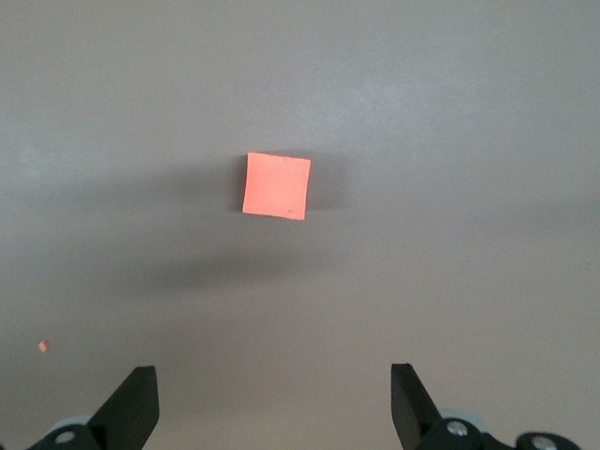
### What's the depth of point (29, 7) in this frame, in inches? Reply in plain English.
Relative to the camera, point (29, 7) sits at a depth of 16.4 in.

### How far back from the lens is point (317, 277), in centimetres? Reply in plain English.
Point (317, 277) lies at roughly 47.3 cm from the camera.

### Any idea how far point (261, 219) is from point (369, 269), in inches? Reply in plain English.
Point (261, 219) and point (369, 269) are 5.5 in apart.

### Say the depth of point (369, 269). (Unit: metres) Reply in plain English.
Point (369, 269) appears at a camera distance of 0.471 m.

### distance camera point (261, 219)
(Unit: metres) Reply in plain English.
In this image, the depth of point (261, 219) is roughly 0.460 m.

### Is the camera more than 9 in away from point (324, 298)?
yes

